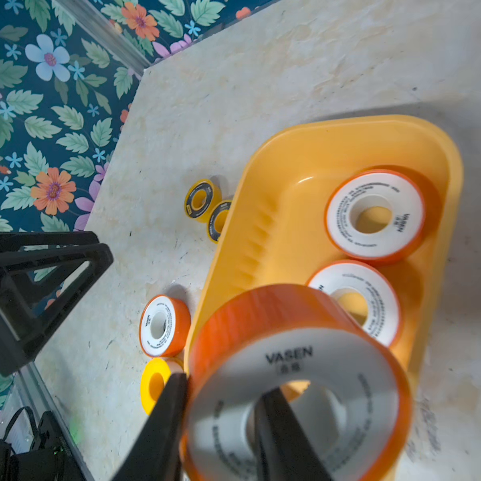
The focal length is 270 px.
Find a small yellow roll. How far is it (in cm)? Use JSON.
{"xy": [157, 371], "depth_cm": 30.7}
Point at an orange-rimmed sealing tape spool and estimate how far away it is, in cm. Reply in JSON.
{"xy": [165, 319], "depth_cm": 34.5}
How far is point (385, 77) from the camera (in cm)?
26.9
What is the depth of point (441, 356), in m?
0.182
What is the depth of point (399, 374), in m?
0.075
